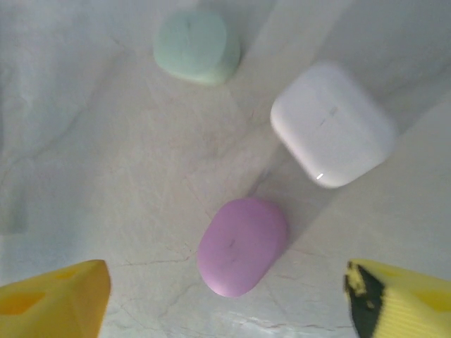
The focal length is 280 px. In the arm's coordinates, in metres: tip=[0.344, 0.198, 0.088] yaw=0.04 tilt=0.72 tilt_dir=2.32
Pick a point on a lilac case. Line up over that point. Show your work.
Lilac case: at (243, 245)
Going straight down, the gripper lands at: (288, 239)
Offset right in the image ~ -0.020 m
Offset up in the image ~ -0.002 m
Image right, in the arm's axes = (cos(yaw), sin(yaw)) = (cos(0.04), sin(0.04)) = (0.999, 0.040)
Image up, in the arm's axes = (-sin(yaw), cos(yaw)) = (-0.040, 0.999)
Move = offset right * image right + offset up * image up = -0.020 * (0.999, 0.040) + (-0.002) * (-0.040, 0.999) = (-0.020, -0.003) m
Goal = tip + move = (0.344, 0.198) + (-0.020, -0.003) = (0.324, 0.195) m
Distance to move = sqrt((-0.020)**2 + (-0.003)**2) = 0.02022 m
Already lined up (within 0.02 m)? 0.02022 >= 0.02, so no
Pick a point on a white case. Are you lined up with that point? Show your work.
White case: at (331, 123)
Going straight down, the gripper lands at: (288, 239)
Offset right in the image ~ 0.027 m
Offset up in the image ~ 0.059 m
Image right, in the arm's axes = (cos(yaw), sin(yaw)) = (cos(0.04), sin(0.04)) = (0.999, 0.040)
Image up, in the arm's axes = (-sin(yaw), cos(yaw)) = (-0.040, 0.999)
Move = offset right * image right + offset up * image up = 0.027 * (0.999, 0.040) + 0.059 * (-0.040, 0.999) = (0.025, 0.060) m
Goal = tip + move = (0.344, 0.198) + (0.025, 0.060) = (0.369, 0.258) m
Distance to move = sqrt(0.025**2 + 0.060**2) = 0.065 m
Lined up (within 0.02 m)? 0.065 >= 0.02, so no
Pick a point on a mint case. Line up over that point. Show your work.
Mint case: at (198, 46)
Going straight down, the gripper lands at: (288, 239)
Offset right in the image ~ -0.045 m
Offset up in the image ~ 0.115 m
Image right, in the arm's axes = (cos(yaw), sin(yaw)) = (cos(0.04), sin(0.04)) = (0.999, 0.040)
Image up, in the arm's axes = (-sin(yaw), cos(yaw)) = (-0.040, 0.999)
Move = offset right * image right + offset up * image up = -0.045 * (0.999, 0.040) + 0.115 * (-0.040, 0.999) = (-0.050, 0.113) m
Goal = tip + move = (0.344, 0.198) + (-0.050, 0.113) = (0.294, 0.311) m
Distance to move = sqrt((-0.050)**2 + 0.113**2) = 0.124 m
Already lined up (within 0.02 m)? 0.124 >= 0.02, so no
